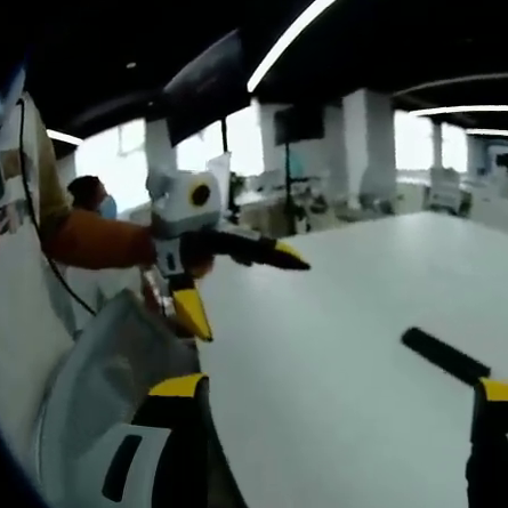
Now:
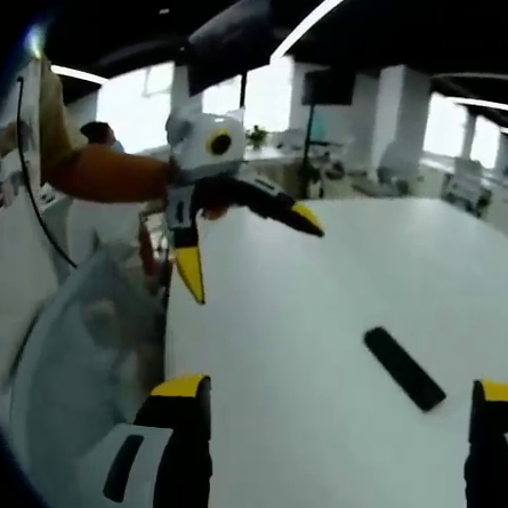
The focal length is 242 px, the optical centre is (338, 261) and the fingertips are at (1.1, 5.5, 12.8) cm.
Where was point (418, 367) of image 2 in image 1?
[456, 351]
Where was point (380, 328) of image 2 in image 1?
[415, 328]
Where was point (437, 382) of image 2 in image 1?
[480, 361]
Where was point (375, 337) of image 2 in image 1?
[411, 336]
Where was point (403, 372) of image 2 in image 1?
[445, 359]
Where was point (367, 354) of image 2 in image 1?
[406, 351]
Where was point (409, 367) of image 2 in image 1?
[449, 354]
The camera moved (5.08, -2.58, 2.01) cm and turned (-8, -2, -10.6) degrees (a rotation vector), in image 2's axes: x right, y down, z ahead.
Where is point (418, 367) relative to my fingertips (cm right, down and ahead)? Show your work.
Match in image 1: (456, 351)
Lens distortion: too large to triangulate
Estimated depth ≈ 29.9 cm
Right of the camera ≈ 11.0 cm
Down from the camera ≈ 14.5 cm
From the fingertips = (right, down, depth) − fingertips = (11.0, 14.5, 29.9) − (1.1, 5.5, 12.8) = (9.9, 9.0, 17.1) cm
Is that point where the fingertips would close? no
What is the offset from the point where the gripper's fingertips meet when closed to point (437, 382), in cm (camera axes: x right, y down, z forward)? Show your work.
Match in image 1: (480, 361)
Lens distortion: too large to triangulate
Estimated depth ≈ 28.9 cm
Right of the camera ≈ 14.0 cm
Down from the camera ≈ 17.0 cm
From the fingertips = (right, down, depth) − fingertips = (14.0, 17.0, 28.9) − (1.1, 5.5, 12.8) = (12.9, 11.5, 16.1) cm
Is that point where the fingertips would close? no
